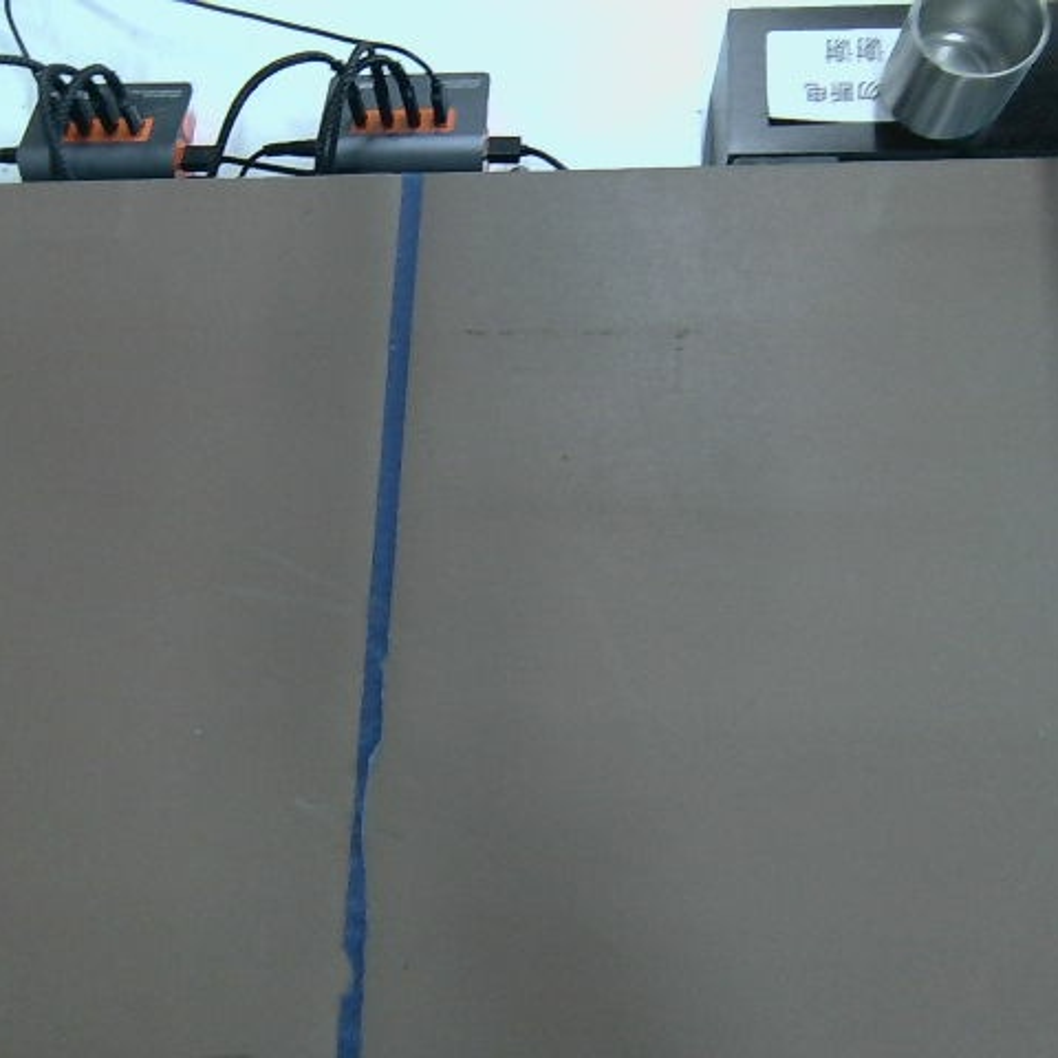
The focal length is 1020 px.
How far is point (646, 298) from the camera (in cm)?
44.7
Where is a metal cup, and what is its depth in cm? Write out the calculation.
Location: (962, 62)
Opposite edges: (884, 71), (1028, 71)
Size in the image = 1028 − 884 = 144 px
Actual size ≈ 6.2 cm
Distance = focal length × actual size / size in the image = 1020 × 6.2 / 144 = 43.9 cm
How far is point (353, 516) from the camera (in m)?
0.442
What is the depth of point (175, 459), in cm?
45.6
